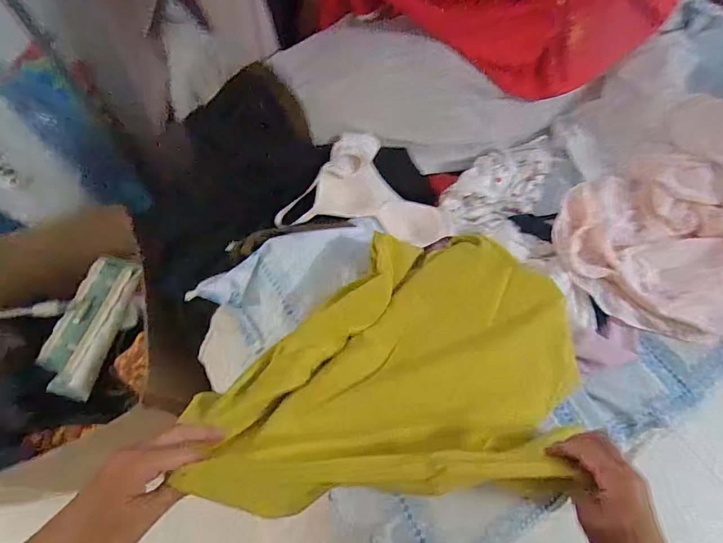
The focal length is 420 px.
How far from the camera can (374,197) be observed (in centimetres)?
82.2

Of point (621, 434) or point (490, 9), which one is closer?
point (621, 434)

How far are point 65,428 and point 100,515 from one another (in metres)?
0.96

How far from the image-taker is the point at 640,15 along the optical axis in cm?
96.7

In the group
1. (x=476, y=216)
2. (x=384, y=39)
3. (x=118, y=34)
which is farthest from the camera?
(x=118, y=34)

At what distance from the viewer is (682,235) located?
781mm

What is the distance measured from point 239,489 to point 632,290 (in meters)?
0.74

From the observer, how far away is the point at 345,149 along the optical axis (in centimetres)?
78.6

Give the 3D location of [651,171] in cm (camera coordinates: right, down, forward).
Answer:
(56.3, -19.4, 82.0)

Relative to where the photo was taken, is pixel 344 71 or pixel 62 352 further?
pixel 62 352

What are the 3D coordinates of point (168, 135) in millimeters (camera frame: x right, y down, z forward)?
(-529, -373, 1158)

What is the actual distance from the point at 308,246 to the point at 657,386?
25.13 inches

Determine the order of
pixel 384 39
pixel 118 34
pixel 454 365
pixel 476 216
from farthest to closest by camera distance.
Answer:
pixel 118 34 → pixel 476 216 → pixel 384 39 → pixel 454 365

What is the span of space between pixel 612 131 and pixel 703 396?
1.891 ft

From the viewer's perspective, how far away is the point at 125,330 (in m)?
1.21

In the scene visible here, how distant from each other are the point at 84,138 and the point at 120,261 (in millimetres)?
344

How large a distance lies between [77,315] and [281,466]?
3.623 feet

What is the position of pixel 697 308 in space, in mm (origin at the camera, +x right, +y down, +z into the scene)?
(589, 66, 739)

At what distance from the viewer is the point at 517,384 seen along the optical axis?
58.0cm

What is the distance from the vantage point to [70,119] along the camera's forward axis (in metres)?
1.10

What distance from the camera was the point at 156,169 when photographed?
1204mm

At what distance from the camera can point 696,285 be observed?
0.75 metres
